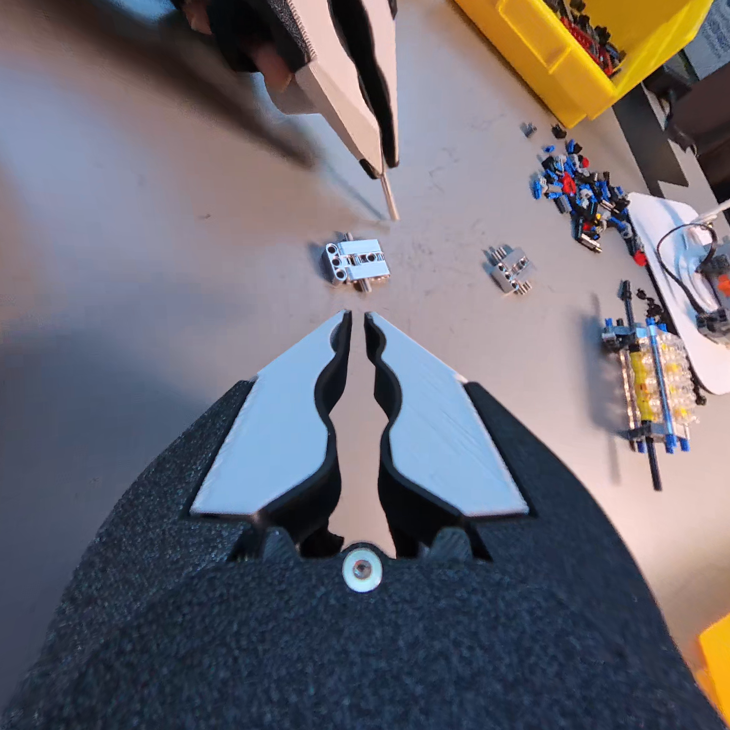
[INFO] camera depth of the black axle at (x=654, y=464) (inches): 9
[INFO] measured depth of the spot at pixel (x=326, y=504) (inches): 3
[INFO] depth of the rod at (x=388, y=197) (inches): 8
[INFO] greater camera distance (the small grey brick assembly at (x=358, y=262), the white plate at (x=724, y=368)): white plate
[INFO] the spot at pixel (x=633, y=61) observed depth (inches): 14
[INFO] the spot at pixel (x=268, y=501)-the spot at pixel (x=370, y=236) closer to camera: spot at pixel (x=268, y=501)
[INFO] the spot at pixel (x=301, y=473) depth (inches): 3
